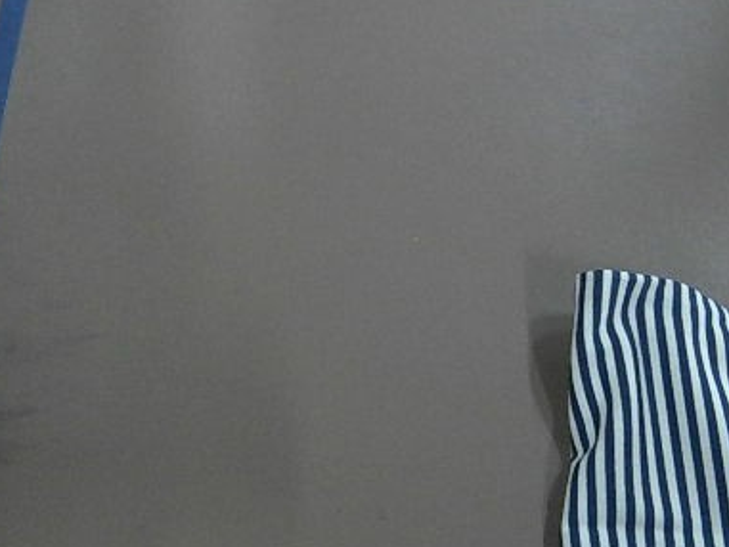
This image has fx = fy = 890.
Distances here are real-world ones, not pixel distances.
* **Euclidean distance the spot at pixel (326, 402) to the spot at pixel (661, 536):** 12.0 centimetres
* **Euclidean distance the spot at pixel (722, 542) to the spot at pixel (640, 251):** 11.1 centimetres
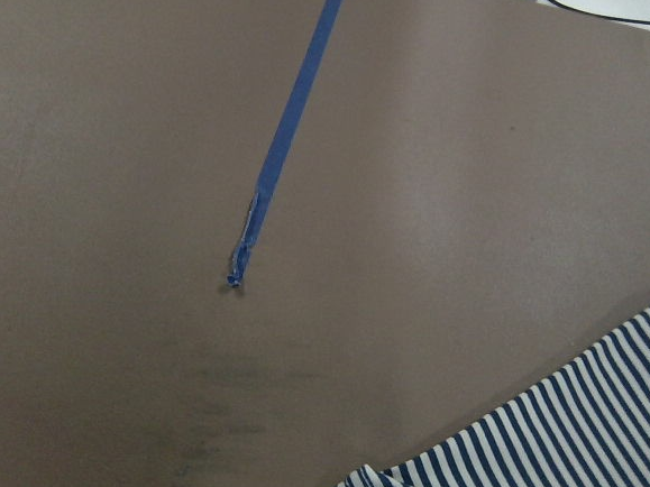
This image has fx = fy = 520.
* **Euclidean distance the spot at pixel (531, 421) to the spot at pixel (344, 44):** 23.1 centimetres
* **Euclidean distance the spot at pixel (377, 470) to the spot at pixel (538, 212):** 15.4 centimetres
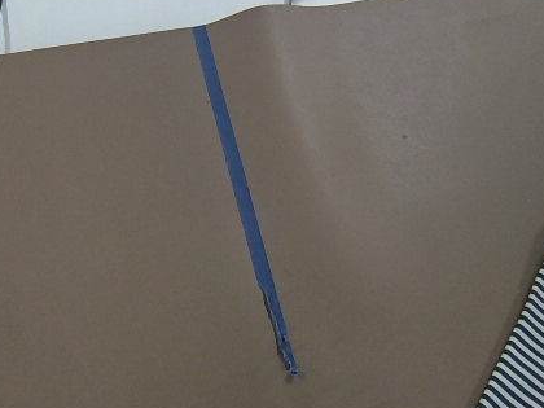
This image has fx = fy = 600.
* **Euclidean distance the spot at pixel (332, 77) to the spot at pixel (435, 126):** 8.1 centimetres
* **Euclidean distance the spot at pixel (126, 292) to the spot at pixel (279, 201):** 11.4 centimetres
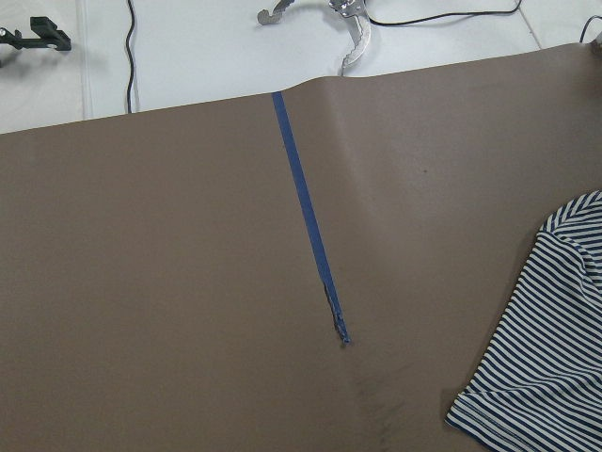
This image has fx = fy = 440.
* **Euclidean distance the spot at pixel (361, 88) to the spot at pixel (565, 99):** 21.9 centimetres
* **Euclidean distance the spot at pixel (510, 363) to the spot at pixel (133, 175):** 36.4 centimetres
